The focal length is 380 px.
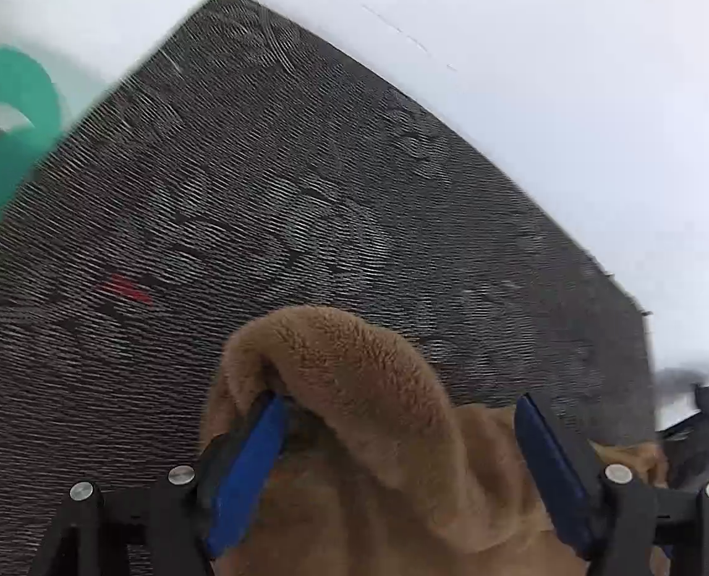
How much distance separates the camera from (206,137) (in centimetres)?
17.4

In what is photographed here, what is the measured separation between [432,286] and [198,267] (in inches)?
5.39

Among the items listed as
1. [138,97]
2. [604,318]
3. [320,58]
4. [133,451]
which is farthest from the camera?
[604,318]

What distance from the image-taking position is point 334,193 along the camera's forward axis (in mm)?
208

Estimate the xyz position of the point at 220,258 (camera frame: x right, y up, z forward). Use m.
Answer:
(-0.058, 0.013, 0.158)

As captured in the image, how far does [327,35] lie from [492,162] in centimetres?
19.2

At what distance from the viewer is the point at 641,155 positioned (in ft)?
0.923

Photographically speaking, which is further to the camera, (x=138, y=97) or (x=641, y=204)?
(x=641, y=204)

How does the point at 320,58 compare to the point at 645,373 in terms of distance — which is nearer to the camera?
the point at 320,58

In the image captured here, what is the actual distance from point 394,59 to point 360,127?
0.089 meters

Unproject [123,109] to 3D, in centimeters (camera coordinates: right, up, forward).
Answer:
(-12.1, 9.0, 15.2)

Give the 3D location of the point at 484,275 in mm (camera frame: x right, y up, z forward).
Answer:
(94, 9, 265)

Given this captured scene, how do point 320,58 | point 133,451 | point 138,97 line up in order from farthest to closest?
1. point 320,58
2. point 138,97
3. point 133,451

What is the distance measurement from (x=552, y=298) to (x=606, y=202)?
13.7cm

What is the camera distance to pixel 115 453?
10.8 centimetres

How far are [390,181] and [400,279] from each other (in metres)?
0.070

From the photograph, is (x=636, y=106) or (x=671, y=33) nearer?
(x=671, y=33)

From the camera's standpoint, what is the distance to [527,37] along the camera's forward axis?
0.230 metres

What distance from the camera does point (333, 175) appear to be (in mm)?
213

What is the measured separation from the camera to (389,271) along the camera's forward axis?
0.694 feet

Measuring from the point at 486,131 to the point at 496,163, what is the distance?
0.121 feet

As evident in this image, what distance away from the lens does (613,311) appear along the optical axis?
0.406m

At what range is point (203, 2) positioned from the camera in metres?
0.200
